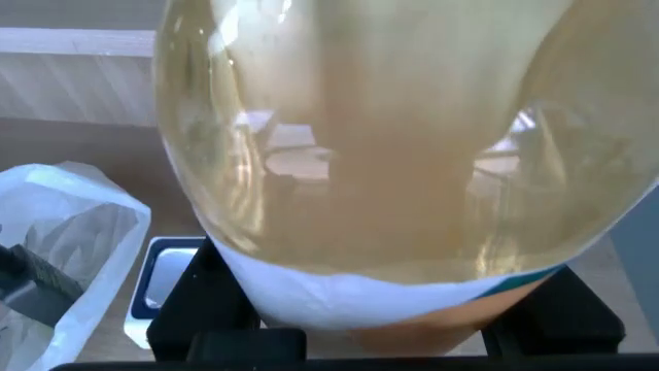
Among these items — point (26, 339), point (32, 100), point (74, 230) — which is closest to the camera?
point (26, 339)

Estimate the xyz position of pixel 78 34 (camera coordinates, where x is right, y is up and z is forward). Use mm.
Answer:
(-235, 141, 313)

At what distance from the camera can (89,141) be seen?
25.98 inches

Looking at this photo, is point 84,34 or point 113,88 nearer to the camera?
point 84,34

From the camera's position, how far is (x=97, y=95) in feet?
1.94

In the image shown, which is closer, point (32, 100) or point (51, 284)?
point (51, 284)

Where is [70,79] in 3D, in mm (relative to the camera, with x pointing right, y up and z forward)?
(-455, 184, 587)

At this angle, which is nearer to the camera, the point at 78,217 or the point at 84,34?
the point at 84,34

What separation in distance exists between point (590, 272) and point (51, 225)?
2.369 feet

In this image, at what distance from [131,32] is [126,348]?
34.3cm

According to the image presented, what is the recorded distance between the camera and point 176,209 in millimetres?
518

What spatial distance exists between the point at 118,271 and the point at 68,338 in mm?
79

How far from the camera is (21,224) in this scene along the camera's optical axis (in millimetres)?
437

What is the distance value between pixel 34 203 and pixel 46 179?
0.04 metres

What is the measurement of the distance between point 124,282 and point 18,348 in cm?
12.1

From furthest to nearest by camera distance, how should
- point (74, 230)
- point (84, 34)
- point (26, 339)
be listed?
point (74, 230) > point (26, 339) > point (84, 34)

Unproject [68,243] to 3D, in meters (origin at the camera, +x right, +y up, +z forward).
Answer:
(-0.366, -0.084, 0.468)

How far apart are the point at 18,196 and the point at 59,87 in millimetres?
276

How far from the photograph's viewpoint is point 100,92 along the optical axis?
1.921 feet

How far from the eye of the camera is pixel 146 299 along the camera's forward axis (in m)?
0.36

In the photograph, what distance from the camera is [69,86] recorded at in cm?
59.5

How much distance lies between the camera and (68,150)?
0.65m

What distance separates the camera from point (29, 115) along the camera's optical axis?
0.67 metres
